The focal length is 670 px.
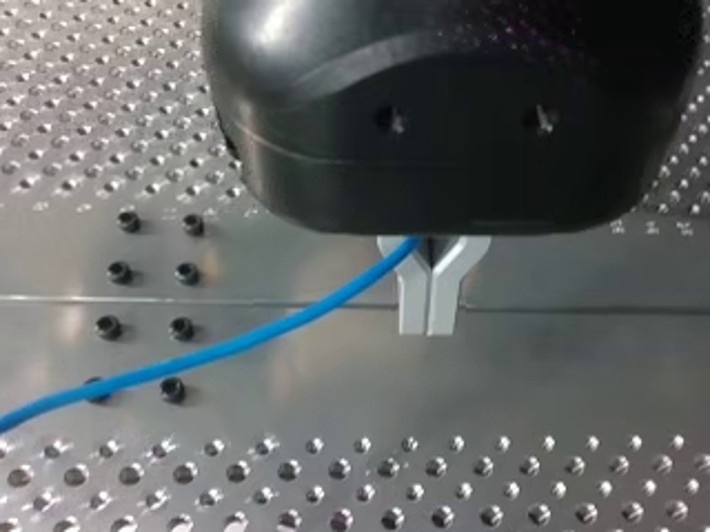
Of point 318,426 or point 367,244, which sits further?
point 367,244

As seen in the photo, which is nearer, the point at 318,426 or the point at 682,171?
the point at 318,426

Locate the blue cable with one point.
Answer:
(176, 366)

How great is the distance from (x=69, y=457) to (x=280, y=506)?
0.274 feet

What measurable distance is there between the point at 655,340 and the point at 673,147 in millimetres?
151

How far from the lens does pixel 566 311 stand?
1.087ft

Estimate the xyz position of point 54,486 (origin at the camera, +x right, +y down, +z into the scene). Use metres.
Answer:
(-0.113, 0.083, 0.256)

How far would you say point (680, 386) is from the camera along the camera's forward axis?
0.311 meters

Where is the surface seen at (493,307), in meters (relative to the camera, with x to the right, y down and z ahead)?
(0.068, 0.020, 0.329)

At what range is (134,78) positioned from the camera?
40.0 centimetres

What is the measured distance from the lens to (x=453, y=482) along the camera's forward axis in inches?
10.73

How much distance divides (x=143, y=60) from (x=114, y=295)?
171mm

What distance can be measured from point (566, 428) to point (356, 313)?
0.108m

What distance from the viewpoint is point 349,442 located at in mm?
278

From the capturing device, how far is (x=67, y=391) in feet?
0.852

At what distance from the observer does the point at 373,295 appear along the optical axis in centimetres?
32.4

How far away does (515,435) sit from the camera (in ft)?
0.944

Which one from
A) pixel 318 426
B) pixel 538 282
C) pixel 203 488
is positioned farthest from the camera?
pixel 538 282
